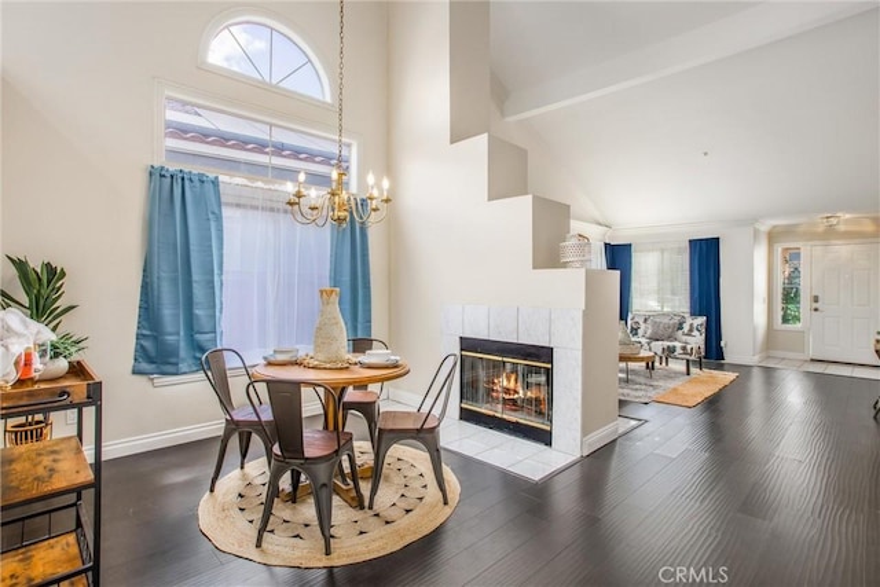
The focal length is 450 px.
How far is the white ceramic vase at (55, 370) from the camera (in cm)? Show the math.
Edges: (39, 373), (69, 367)
Physical span ≈ 13.9 cm
Span in the image = √((69 − 39)² + (373 − 367)²) = 31 px
Depth = focal length × physical span ÷ span in the image = 450 × 13.9 ÷ 31 = 201.8 cm
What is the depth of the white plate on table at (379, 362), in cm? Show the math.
Edges: (358, 362), (400, 361)
Physical span ≈ 25.5 cm
Span in the image = √((400 − 358)² + (362 − 361)²) = 42 px
Depth = focal length × physical span ÷ span in the image = 450 × 25.5 ÷ 42 = 273.2 cm
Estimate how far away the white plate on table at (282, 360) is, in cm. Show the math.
Edges: (263, 359), (297, 361)
Physical span ≈ 21.5 cm
Span in the image = √((297 − 263)² + (361 − 359)²) = 34 px
Depth = focal length × physical span ÷ span in the image = 450 × 21.5 ÷ 34 = 284.6 cm
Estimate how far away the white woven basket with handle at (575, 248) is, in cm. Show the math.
Edges: (575, 233), (575, 267)
Physical span ≈ 28.0 cm
Span in the image = 267 − 233 = 34 px
Depth = focal length × physical span ÷ span in the image = 450 × 28.0 ÷ 34 = 370.6 cm
